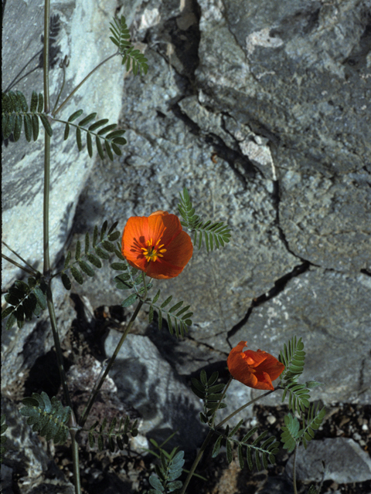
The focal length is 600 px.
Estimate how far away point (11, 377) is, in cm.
48.6
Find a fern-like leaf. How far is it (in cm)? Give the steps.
Position in the image: (89, 255)
Edges: (62, 282), (117, 221)
Size in pixels = sqrt((117 - 62)^2 + (282 - 221)^2) = 82 px
Physical size: about 4.8 cm
Distance from the camera = focal length * physical size / size in pixels = 600 * 4.8 / 82 = 35.1 cm
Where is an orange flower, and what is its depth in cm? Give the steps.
Position in the image: (156, 245)
Edges: (125, 226), (186, 262)
Size in pixels = sqrt((186 - 125)^2 + (262 - 226)^2) = 71 px
Physical size: about 4.3 cm
Distance from the camera = focal length * physical size / size in pixels = 600 * 4.3 / 71 = 36.3 cm
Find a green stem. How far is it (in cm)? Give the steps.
Position in the image: (110, 365)
Edges: (80, 425), (142, 300)
Size in pixels = sqrt((142 - 80)^2 + (425 - 300)^2) = 140 px
Physical size: about 8.7 cm
Distance from the camera = focal length * physical size / size in pixels = 600 * 8.7 / 140 = 37.3 cm
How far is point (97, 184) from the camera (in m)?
0.519
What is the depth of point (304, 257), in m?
0.503
